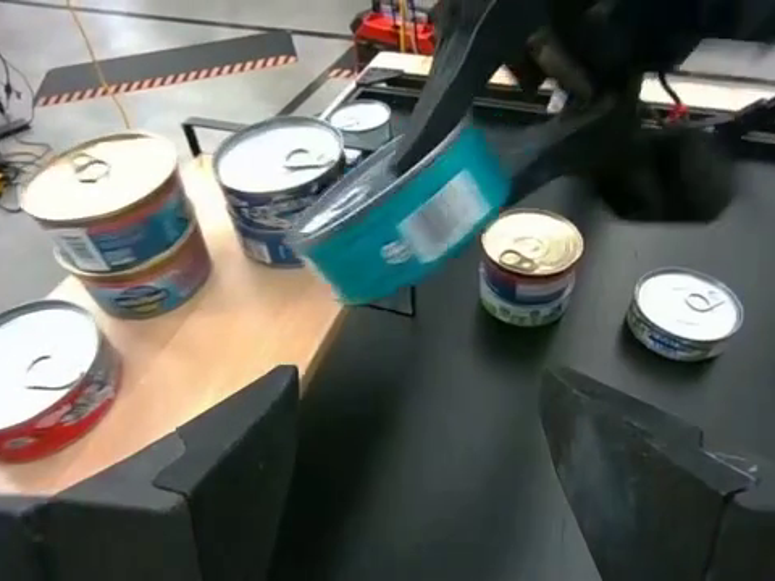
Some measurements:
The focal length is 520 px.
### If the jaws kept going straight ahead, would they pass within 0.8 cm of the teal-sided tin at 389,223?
no

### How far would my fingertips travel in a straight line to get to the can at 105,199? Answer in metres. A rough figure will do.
0.24 m from the fingertips.

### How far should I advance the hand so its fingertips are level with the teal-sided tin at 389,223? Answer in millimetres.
73 mm in the pointing direction.

